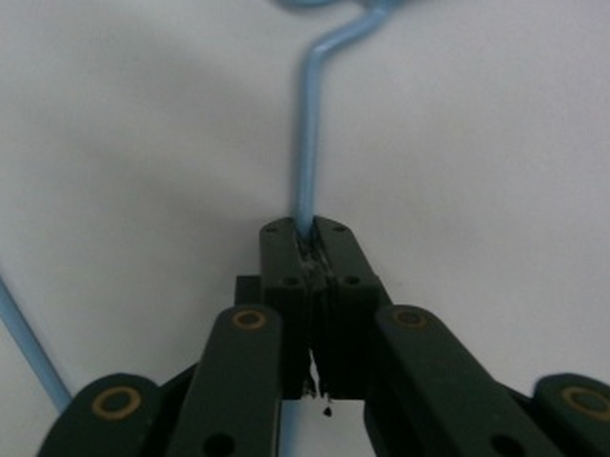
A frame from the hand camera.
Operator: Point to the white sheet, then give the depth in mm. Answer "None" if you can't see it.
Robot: (532, 143), 103 mm
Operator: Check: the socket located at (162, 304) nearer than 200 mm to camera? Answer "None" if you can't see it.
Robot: None
